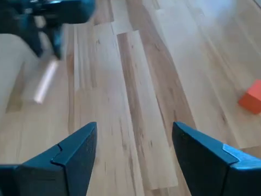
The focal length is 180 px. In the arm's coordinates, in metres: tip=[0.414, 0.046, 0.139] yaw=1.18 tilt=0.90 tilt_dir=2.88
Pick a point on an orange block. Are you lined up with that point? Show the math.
Orange block: at (259, 96)
Spot straight below the gripper: (145, 167)
Gap right in the image: about 0.151 m
Gap up in the image: about 0.076 m
Image right, in the arm's axes = (cos(yaw), sin(yaw)) = (cos(1.18), sin(1.18)) = (0.381, 0.925)
Image up, in the arm's axes = (-sin(yaw), cos(yaw)) = (-0.925, 0.381)
Move = gap right * image right + gap up * image up = 0.151 * (0.381, 0.925) + 0.076 * (-0.925, 0.381) = (-0.013, 0.169) m
New position = tip + move = (0.414, 0.046) + (-0.013, 0.169) = (0.401, 0.215) m
Distance to move = sqrt((-0.013)^2 + 0.169^2) = 0.169 m
Lined up (within 0.02 m)? 0.169 >= 0.02, so no
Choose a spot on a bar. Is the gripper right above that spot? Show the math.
Bar: at (45, 82)
Spot straight below the gripper: (145, 167)
Gap right in the image: about -0.169 m
Gap up in the image: about 0.149 m
Image right, in the arm's axes = (cos(yaw), sin(yaw)) = (cos(1.18), sin(1.18)) = (0.381, 0.925)
Image up, in the arm's axes = (-sin(yaw), cos(yaw)) = (-0.925, 0.381)
Move = gap right * image right + gap up * image up = -0.169 * (0.381, 0.925) + 0.149 * (-0.925, 0.381) = (-0.202, -0.100) m
New position = tip + move = (0.414, 0.046) + (-0.202, -0.100) = (0.212, -0.054) m
Distance to move = sqrt((-0.202)^2 + (-0.100)^2) = 0.225 m
Lined up (within 0.02 m)? 0.225 >= 0.02, so no
